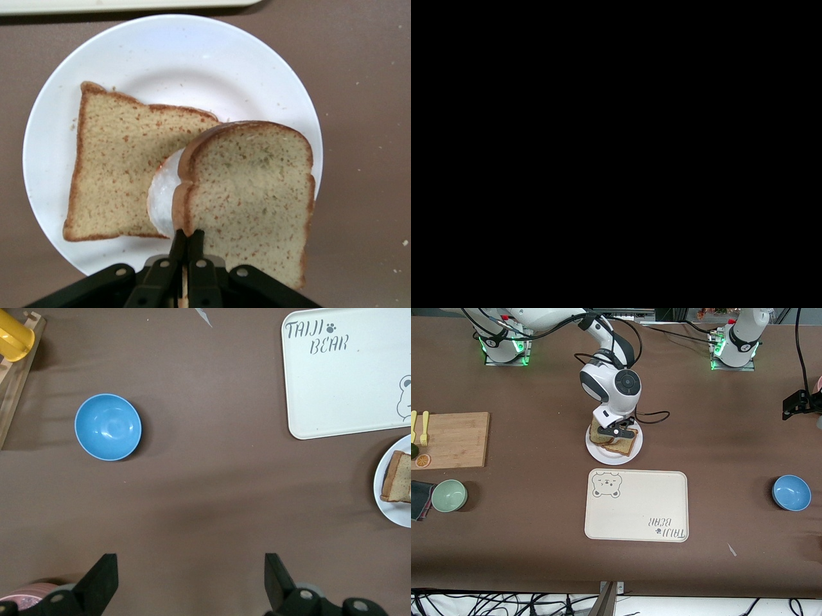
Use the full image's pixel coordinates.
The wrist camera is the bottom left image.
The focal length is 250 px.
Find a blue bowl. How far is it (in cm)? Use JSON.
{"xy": [108, 427], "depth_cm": 53.6}
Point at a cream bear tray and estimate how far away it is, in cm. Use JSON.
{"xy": [347, 379], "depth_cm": 53.5}
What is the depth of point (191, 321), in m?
0.516
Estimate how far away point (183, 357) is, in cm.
52.7
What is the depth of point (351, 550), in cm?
60.0
